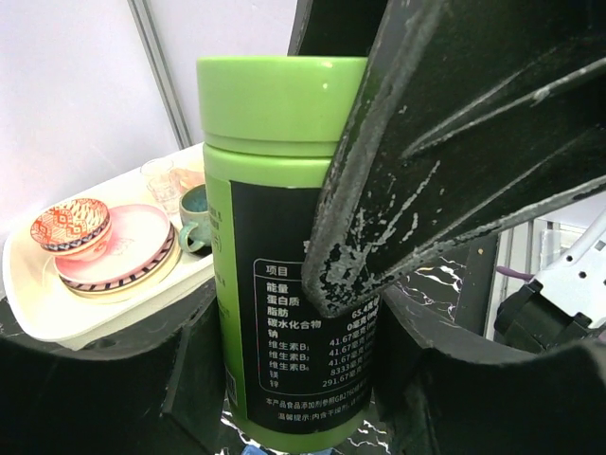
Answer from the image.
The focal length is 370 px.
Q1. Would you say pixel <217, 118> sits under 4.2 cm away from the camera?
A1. no

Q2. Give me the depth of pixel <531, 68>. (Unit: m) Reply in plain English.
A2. Seen from the camera, pixel <531, 68> lies at a depth of 0.062 m.

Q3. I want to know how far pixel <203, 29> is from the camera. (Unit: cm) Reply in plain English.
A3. The distance between the lens and pixel <203, 29> is 68.2 cm.

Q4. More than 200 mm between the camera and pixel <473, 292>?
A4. yes

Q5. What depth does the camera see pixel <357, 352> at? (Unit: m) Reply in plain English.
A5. Relative to the camera, pixel <357, 352> sits at a depth of 0.069 m.

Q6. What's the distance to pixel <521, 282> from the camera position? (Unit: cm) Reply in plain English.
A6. Seen from the camera, pixel <521, 282> lies at a depth of 55.6 cm.

